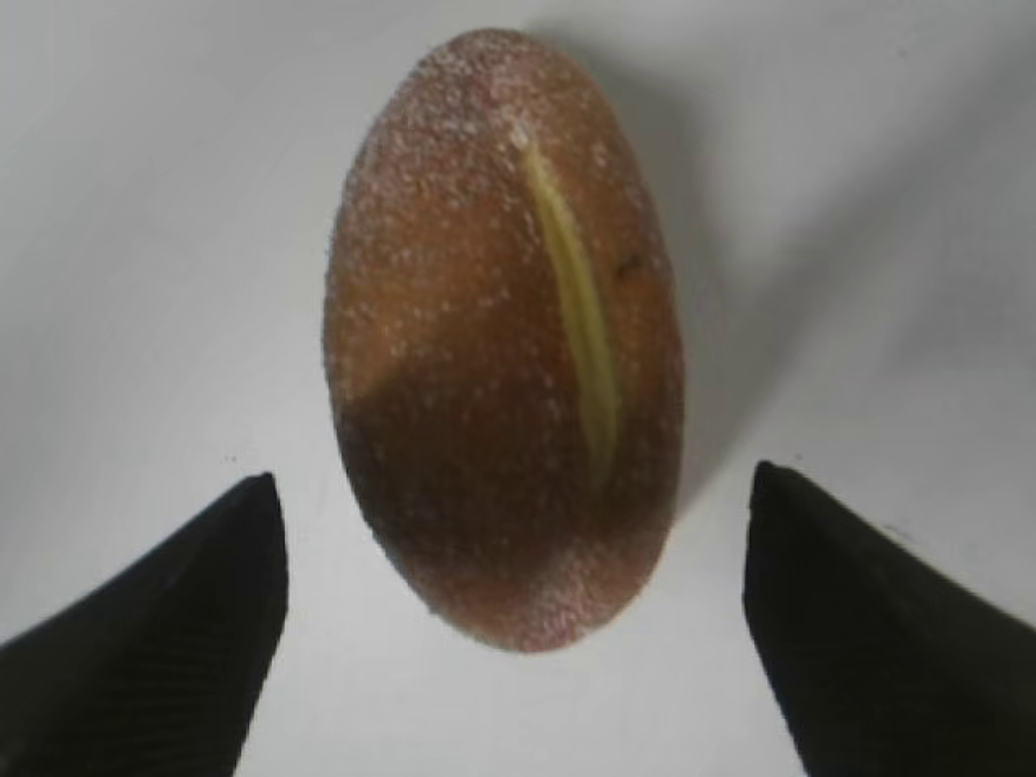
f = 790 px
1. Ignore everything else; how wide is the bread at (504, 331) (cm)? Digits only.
5.9
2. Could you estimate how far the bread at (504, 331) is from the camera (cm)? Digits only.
11.9
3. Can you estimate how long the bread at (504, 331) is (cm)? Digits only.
11.0
